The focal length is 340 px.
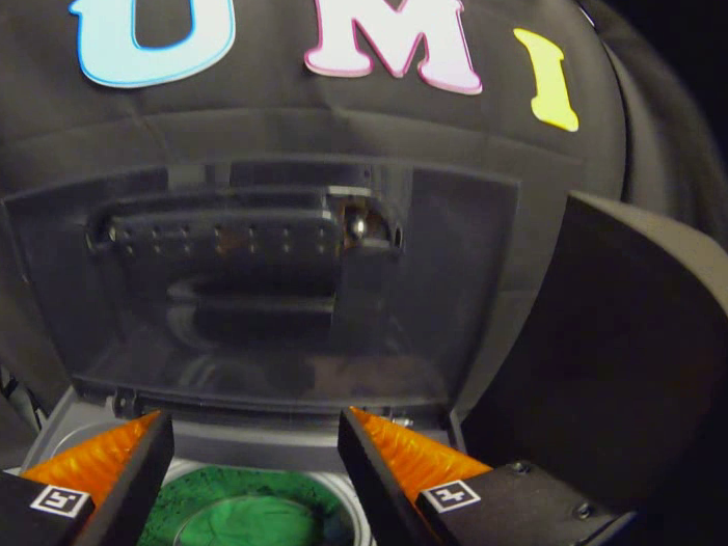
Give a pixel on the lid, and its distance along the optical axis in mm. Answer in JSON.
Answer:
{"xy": [259, 283], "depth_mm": 194}

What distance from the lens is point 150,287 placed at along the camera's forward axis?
0.185 m

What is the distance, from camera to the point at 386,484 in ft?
0.292

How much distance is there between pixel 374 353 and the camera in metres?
0.237

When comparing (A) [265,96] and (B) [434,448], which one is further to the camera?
(A) [265,96]

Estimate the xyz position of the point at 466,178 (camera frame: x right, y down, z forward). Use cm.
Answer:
(6.4, -6.2, 18.8)

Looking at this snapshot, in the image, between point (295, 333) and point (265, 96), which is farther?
point (265, 96)

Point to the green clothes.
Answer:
(248, 543)

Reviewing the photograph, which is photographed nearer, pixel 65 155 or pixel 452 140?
pixel 65 155

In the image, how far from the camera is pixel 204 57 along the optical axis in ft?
1.310

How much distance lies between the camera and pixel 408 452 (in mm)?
110

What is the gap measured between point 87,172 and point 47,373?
635 millimetres

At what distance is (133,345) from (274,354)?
0.111 m

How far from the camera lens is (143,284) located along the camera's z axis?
0.603ft

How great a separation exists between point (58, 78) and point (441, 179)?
636mm

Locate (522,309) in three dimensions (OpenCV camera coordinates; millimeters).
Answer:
(440, 103, 847)

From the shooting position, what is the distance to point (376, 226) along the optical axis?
19.2cm

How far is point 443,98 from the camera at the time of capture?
555 millimetres

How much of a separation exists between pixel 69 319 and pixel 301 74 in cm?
52.2
